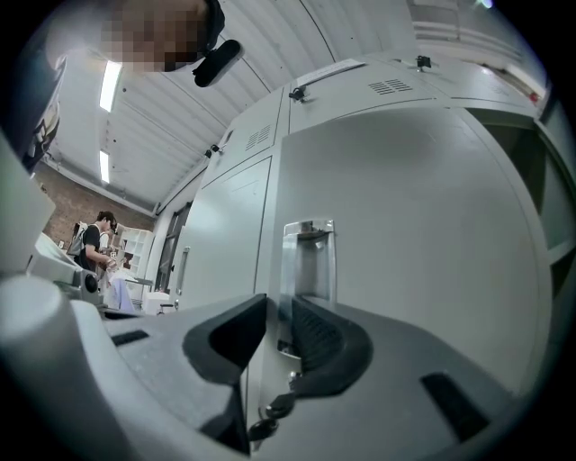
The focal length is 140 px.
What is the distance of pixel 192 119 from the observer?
125.0 cm

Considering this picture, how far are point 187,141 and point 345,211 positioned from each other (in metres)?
2.426

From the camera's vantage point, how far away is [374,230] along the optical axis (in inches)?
4.29

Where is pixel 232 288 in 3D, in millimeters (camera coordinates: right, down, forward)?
(-62, 73, 155)

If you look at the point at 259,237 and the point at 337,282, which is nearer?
the point at 337,282

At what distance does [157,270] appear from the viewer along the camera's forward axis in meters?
2.538

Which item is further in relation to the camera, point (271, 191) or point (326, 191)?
point (271, 191)

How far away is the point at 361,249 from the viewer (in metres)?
0.109

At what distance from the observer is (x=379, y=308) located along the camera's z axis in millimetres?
83

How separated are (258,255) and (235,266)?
0.040 metres

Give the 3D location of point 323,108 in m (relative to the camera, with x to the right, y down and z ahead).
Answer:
(0.073, -0.219, 0.191)

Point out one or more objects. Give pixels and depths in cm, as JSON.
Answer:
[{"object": "handle", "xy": [307, 257], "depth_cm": 12.3}]

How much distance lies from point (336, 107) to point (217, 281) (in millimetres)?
335

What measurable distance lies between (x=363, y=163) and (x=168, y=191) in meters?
3.926

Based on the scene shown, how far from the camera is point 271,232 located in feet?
0.502

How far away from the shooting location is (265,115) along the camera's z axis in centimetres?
31.7

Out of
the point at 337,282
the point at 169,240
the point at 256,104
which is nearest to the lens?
the point at 337,282

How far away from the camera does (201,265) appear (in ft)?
0.702
